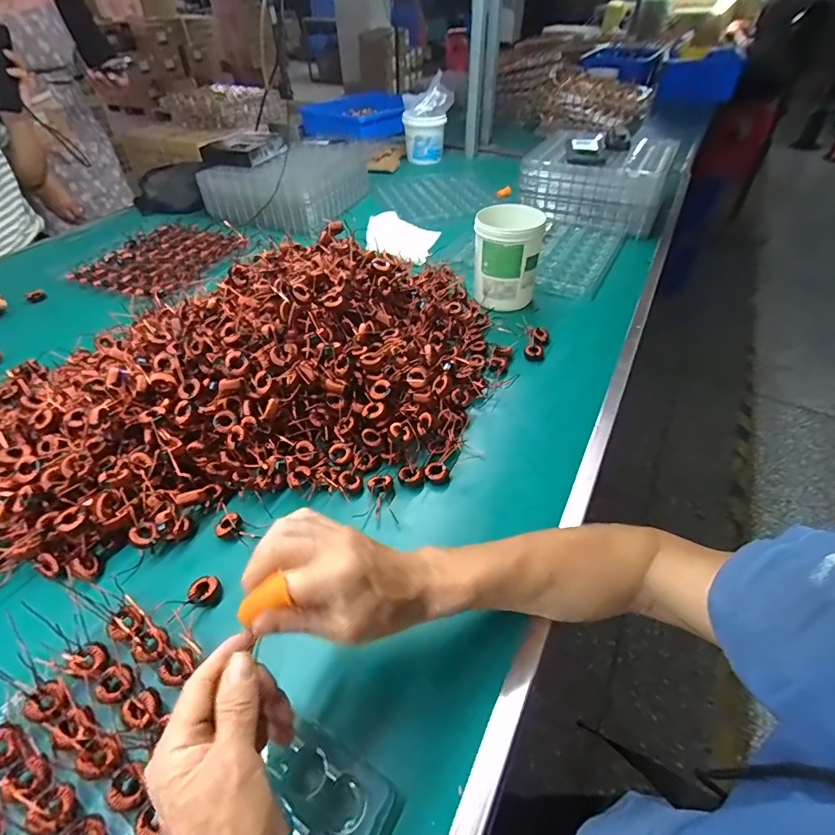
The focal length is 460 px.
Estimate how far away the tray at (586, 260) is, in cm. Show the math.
Edge pixels: (546, 232), (620, 250)
Physical size ≈ 14.8 cm
Size in pixels = √((620 - 546)² + (250 - 232)²) = 76 px
Distance from the camera = focal length × physical size / size in pixels = 460 × 14.8 / 76 = 89.6 cm
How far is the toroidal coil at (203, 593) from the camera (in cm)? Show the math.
Edge pixels: (187, 591), (223, 591)
Physical size ≈ 3.3 cm
Size in pixels = 223 - 187 = 36 px
Distance from the camera = focal length × physical size / size in pixels = 460 × 3.3 / 36 = 42.2 cm
